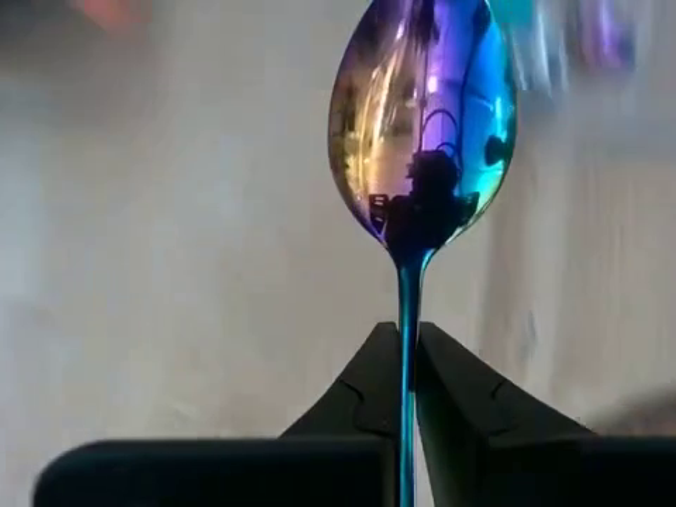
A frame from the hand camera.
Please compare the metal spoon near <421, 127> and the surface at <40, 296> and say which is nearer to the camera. The metal spoon near <421, 127> is in front.
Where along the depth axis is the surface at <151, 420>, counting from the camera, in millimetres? I'd estimate 230 millimetres.
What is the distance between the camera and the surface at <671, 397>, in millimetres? The depth is 250 millimetres.
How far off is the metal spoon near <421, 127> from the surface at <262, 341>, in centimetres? I get 16.7 centimetres.
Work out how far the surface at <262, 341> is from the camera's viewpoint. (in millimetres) The surface at <262, 341> sits about 234 millimetres away.
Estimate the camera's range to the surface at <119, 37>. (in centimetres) The camera is 22.7 centimetres from the surface at <119, 37>.
